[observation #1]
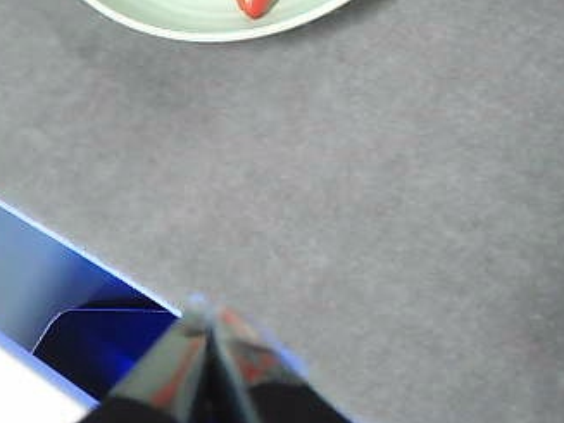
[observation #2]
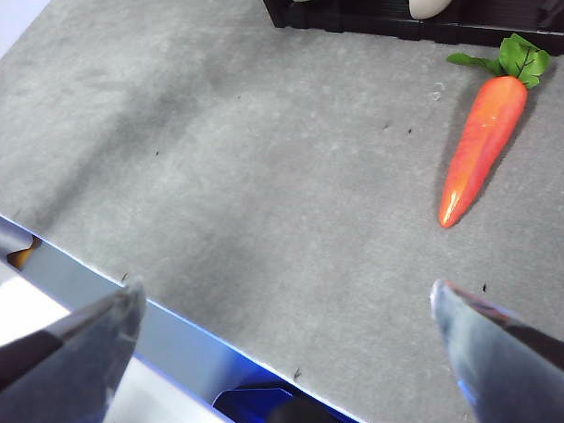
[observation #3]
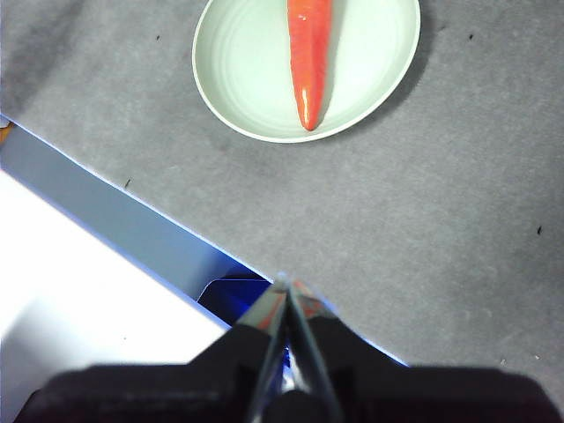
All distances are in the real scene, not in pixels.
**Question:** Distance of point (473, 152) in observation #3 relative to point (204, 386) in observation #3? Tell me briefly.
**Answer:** Around 30.0 centimetres.

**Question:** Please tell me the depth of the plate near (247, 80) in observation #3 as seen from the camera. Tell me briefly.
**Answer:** The plate near (247, 80) in observation #3 sits about 36.9 centimetres away.

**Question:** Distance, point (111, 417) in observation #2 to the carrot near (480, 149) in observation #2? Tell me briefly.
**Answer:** About 38.5 centimetres, straight-line.

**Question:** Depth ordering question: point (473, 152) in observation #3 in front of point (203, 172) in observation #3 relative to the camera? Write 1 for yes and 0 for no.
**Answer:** 1

